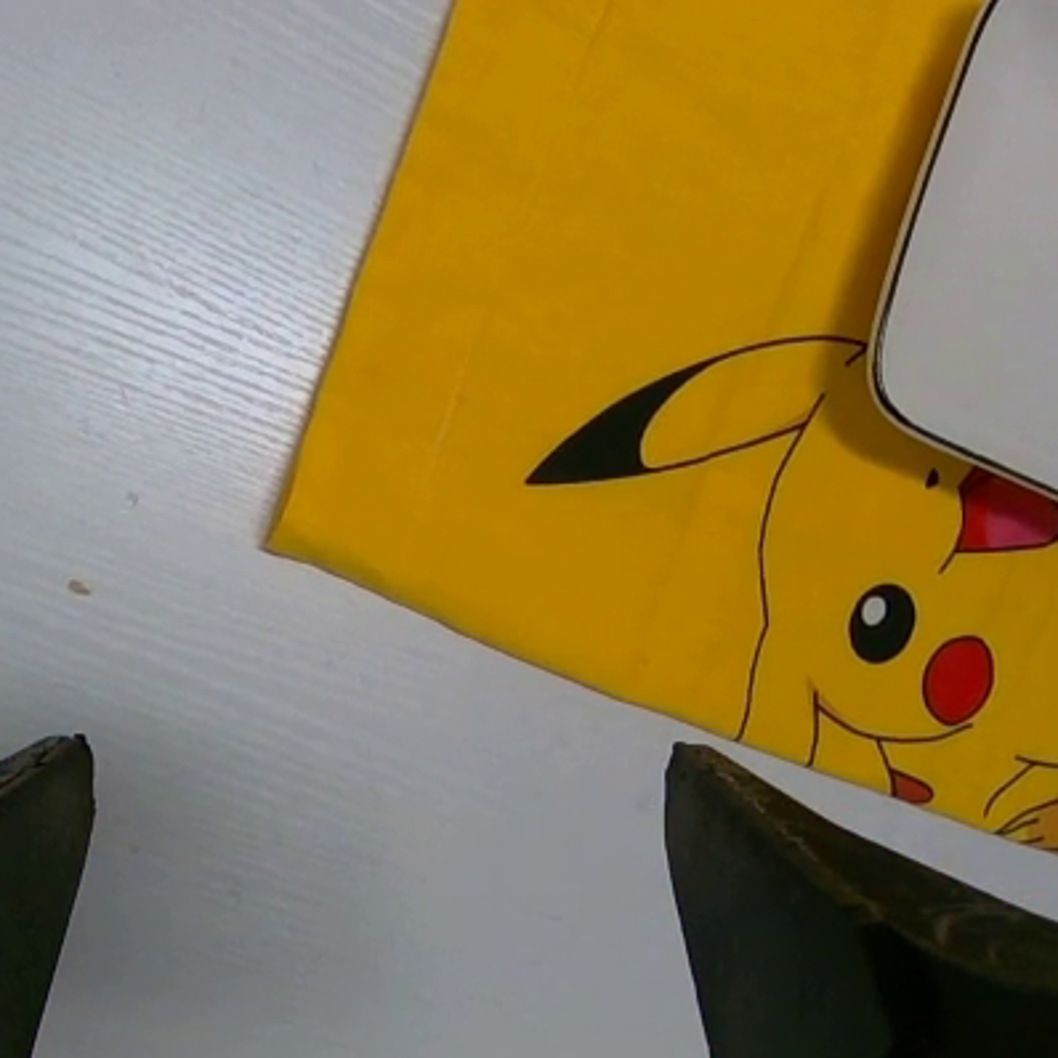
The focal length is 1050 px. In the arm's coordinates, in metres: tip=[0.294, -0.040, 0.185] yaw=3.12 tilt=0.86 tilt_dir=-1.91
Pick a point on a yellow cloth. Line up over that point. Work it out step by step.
Yellow cloth: pixel (647, 187)
Spot straight below the gripper: (204, 658)
Gap right in the image ≈ 0.139 m
Gap up in the image ≈ 0.147 m
Image right, in the arm's axes = (cos(yaw), sin(yaw)) = (cos(3.12), sin(3.12)) = (-1.000, 0.022)
Image up, in the arm's axes = (-sin(yaw), cos(yaw)) = (-0.022, -1.000)
Move = gap right × image right + gap up × image up = 0.139 × (-1.000, 0.022) + 0.147 × (-0.022, -1.000) = (-0.142, -0.144) m
Target = tip + move = (0.294, -0.040) + (-0.142, -0.144) = (0.152, -0.184) m
Distance to move = √((-0.142)² + (-0.144)²) = 0.202 m
Lined up before moving (within 0.02 m)? 0.202 ≥ 0.02, so no
